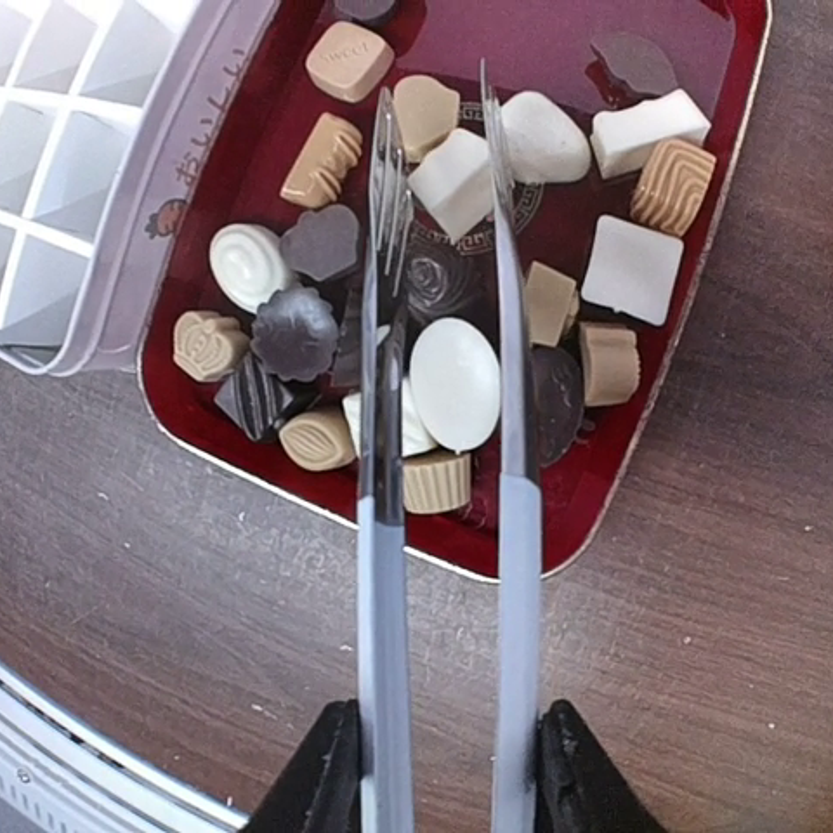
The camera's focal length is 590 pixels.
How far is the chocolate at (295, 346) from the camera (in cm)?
18.6
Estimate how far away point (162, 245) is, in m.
0.182
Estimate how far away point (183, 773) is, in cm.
23.3
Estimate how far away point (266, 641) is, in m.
0.217
